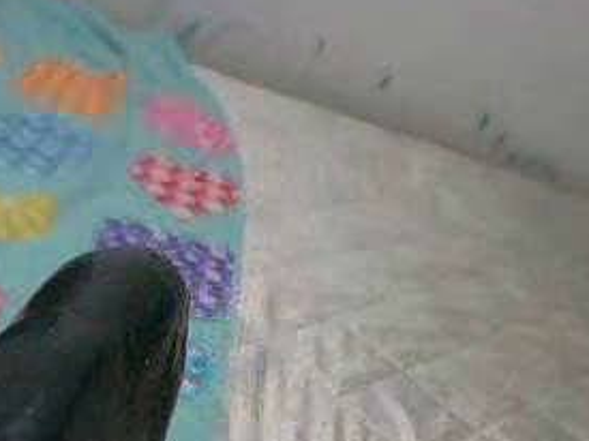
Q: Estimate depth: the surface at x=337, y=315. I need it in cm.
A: 87.3 centimeters
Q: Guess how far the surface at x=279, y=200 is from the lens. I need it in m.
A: 1.060 meters
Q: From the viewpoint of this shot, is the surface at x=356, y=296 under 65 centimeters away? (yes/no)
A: no
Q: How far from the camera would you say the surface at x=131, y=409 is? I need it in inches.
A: 3.2 inches
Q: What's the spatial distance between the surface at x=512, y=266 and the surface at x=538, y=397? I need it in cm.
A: 28.6 centimeters
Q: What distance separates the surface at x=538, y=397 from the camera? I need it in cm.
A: 85.7 centimeters
